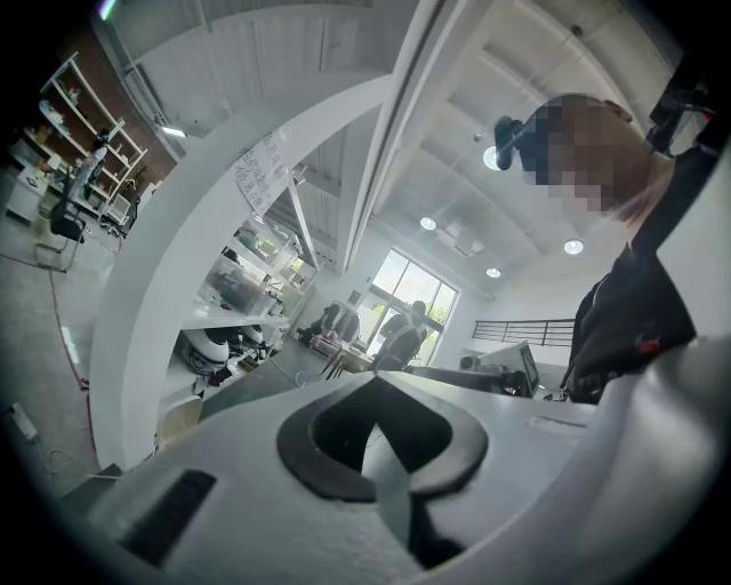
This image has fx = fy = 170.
Give the depth of the surface at (363,333) relative to the camera.
Answer: 19.4 feet or so.
Give the depth of the surface at (480,286) relative to the camera.
Answer: 22.6 feet or so.
Give the depth of the surface at (448,198) relative to the camera.
Answer: 14.6 feet or so.
Give the depth of the surface at (339,214) relative to the camera.
Answer: 8.3 feet or so.
Give the depth of the surface at (226,242) relative to the camera.
Answer: 1.7 feet or so.
Give the depth of the surface at (509,269) relative to the camera.
Answer: 17.9 feet or so.
Camera distance of the surface at (517,229)?
Answer: 13.0 feet or so.
